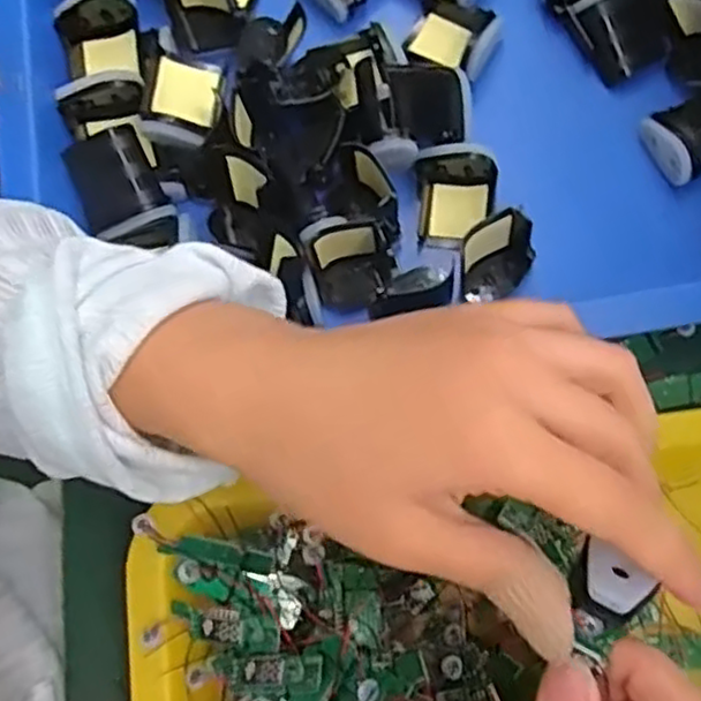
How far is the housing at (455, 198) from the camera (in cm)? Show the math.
Endpoints: (455, 145), (455, 250)
Actual span: about 4.7 cm
Span in pixels = 250 - 145 = 105 px
Focal length: about 770 px
Distance = focal length * actual span / span in pixels = 770 * 4.7 / 105 = 34.5 cm
